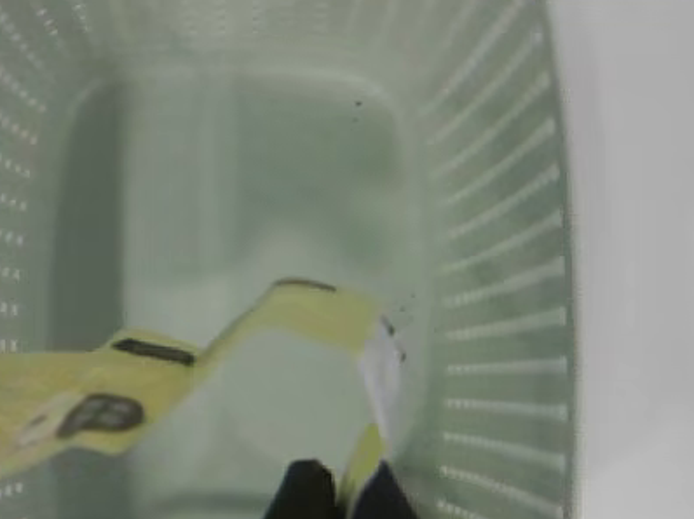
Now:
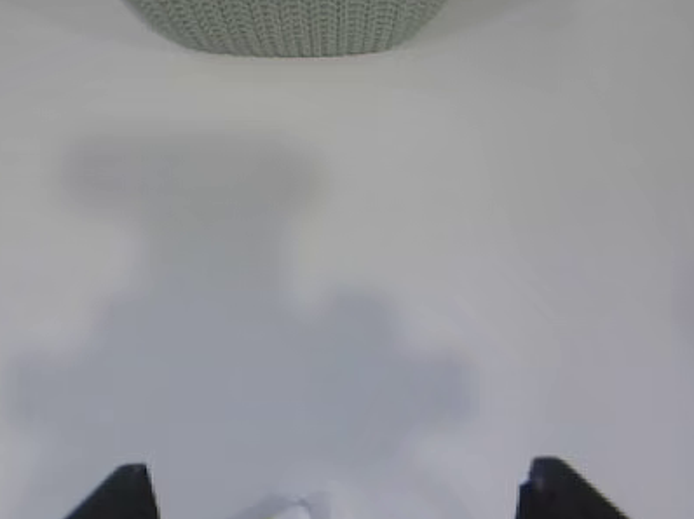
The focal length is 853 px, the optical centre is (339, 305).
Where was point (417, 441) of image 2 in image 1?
out of view
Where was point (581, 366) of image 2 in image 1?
out of view
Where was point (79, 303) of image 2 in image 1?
out of view
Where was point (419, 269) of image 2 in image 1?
out of view
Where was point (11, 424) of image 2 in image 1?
out of view
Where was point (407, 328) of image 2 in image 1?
out of view
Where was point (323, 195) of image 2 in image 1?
out of view
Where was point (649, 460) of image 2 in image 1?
out of view
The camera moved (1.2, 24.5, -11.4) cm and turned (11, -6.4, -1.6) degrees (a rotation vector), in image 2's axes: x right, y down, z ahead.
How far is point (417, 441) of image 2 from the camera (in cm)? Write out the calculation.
Match in image 1: out of view, so can't triangulate
Depth by eye ≈ 30.8 cm
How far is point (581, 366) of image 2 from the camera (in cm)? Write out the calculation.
Match in image 1: out of view, so can't triangulate
Depth by eye ≈ 31.4 cm
